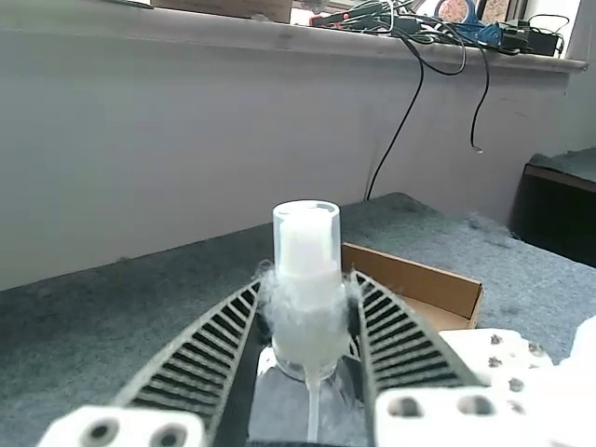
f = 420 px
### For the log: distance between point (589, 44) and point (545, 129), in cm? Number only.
24.4

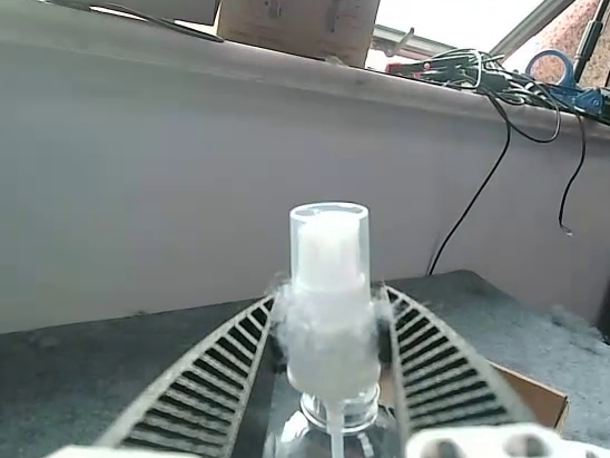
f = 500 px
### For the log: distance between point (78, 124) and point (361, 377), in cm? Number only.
38.0

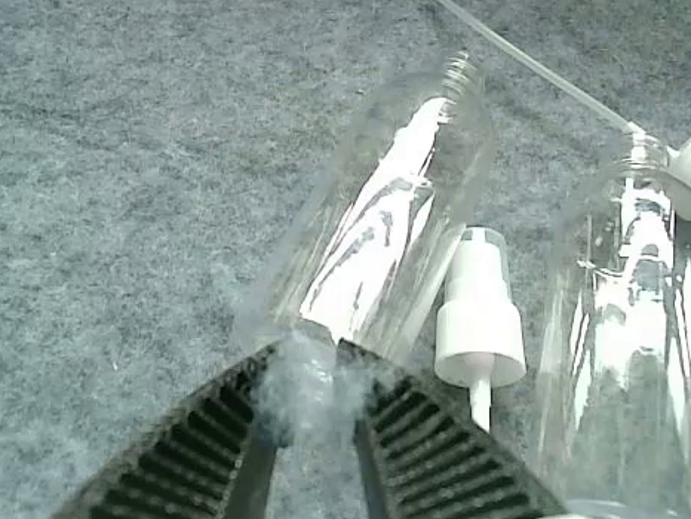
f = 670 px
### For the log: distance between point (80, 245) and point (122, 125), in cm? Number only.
4.5

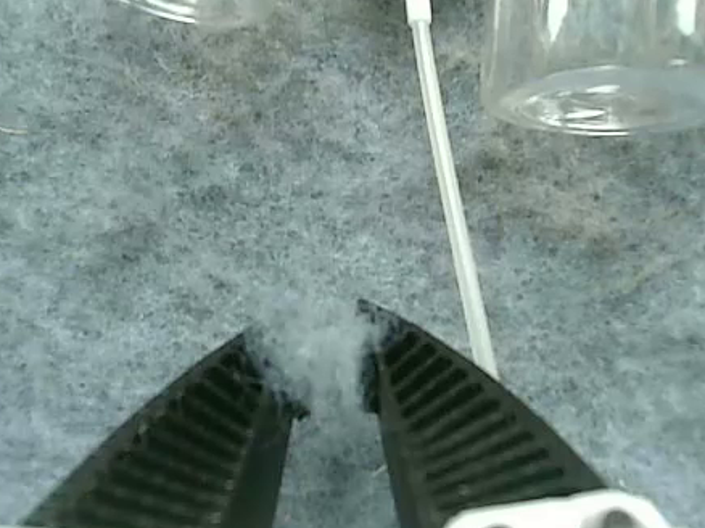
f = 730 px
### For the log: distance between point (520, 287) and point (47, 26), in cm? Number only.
10.4

